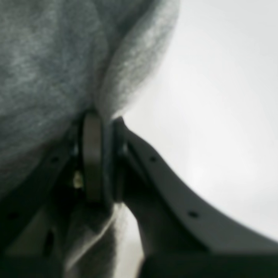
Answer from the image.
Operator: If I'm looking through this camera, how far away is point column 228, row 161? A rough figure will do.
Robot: 16 centimetres
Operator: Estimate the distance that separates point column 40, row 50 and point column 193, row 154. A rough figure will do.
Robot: 11 centimetres
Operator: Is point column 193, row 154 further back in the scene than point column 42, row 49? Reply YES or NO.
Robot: YES
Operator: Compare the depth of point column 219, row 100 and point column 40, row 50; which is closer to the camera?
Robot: point column 40, row 50
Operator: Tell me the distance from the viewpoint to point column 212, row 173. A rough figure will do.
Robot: 15 centimetres
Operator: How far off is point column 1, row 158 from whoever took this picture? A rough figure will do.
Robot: 9 centimetres
